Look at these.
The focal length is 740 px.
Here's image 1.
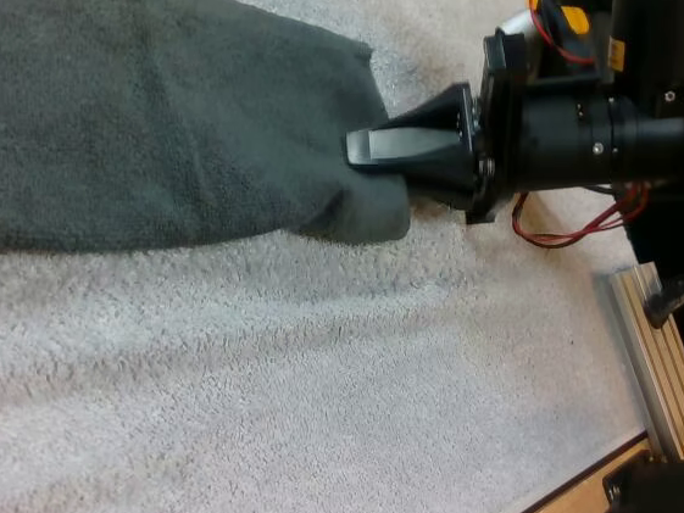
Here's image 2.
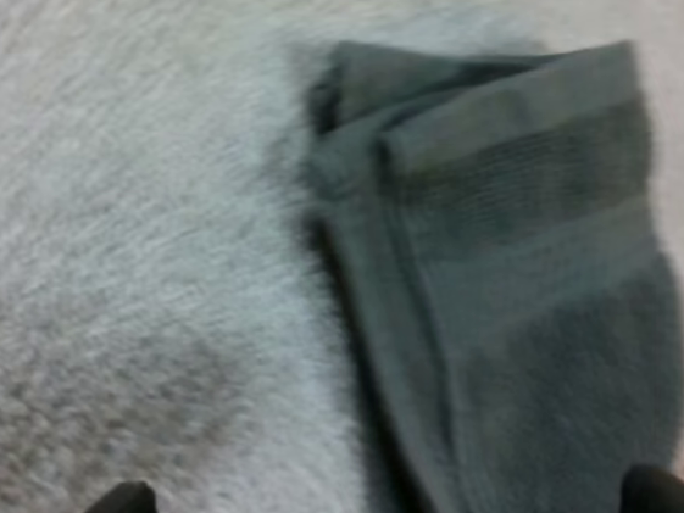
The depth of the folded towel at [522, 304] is 156 millimeters.
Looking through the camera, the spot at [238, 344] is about 163 millimeters away.
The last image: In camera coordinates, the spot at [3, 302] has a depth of 127 millimeters.
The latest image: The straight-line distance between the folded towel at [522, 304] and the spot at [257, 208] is 62 millimeters.
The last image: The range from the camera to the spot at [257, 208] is 167 millimeters.
